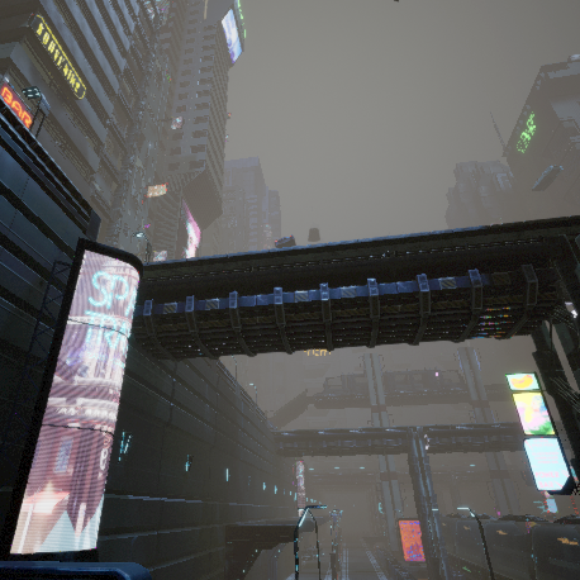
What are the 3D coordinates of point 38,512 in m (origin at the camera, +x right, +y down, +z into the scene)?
(-5.04, 4.44, 7.82)

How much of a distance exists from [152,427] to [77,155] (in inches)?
855

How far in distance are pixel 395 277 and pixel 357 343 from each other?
2.69 metres

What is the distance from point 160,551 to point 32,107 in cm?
2430

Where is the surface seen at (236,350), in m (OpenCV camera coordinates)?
(-1.83, 1.97, 13.32)

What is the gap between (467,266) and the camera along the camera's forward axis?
38.1 feet

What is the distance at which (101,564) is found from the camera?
16.2ft

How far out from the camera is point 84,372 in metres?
9.70

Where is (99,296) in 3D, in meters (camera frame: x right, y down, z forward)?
(-5.22, 0.18, 10.65)

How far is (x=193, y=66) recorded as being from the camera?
6443cm

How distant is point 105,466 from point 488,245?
1207 cm

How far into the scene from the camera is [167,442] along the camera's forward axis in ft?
48.7

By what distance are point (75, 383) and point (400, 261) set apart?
30.0ft

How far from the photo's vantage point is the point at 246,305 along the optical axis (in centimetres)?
1184

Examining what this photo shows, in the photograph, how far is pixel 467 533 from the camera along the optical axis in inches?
1328

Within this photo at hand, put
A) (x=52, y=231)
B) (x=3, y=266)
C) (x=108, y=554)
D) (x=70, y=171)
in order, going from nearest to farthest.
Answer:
1. (x=3, y=266)
2. (x=52, y=231)
3. (x=108, y=554)
4. (x=70, y=171)

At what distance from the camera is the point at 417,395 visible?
6330cm

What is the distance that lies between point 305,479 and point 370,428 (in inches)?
1426

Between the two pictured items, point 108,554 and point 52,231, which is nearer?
point 52,231

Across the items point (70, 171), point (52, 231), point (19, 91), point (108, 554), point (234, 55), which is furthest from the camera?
point (234, 55)

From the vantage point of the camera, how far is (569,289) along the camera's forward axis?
11.1m

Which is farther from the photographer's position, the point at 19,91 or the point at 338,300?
the point at 19,91
